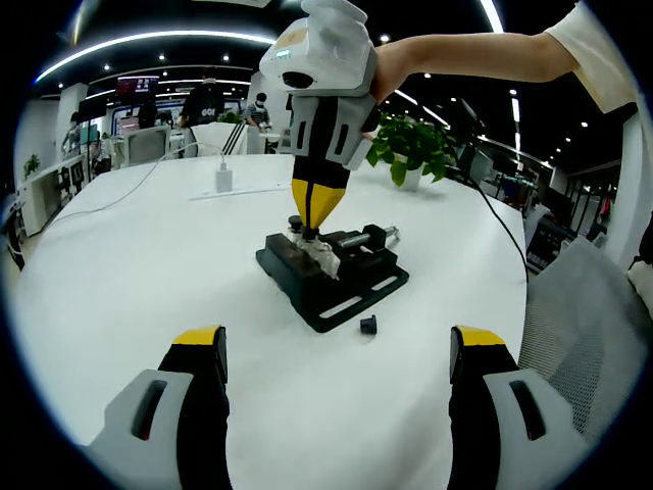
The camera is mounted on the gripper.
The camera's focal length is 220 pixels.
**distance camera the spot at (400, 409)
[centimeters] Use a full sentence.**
The z-distance from the camera to the spot at (400, 409) is 11.9 cm.

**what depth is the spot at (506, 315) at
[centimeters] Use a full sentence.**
From where the picture was taken, the spot at (506, 315) is about 22.6 cm away.

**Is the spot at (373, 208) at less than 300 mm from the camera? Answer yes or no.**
no

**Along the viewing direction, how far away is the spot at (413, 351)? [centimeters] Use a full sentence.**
Looking through the camera, the spot at (413, 351) is about 17.3 cm away.

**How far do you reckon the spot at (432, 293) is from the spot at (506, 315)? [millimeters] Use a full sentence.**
The spot at (506, 315) lies at a distance from the spot at (432, 293) of about 133 mm.

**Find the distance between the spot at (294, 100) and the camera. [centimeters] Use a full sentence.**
The spot at (294, 100) appears at a camera distance of 17.5 cm.

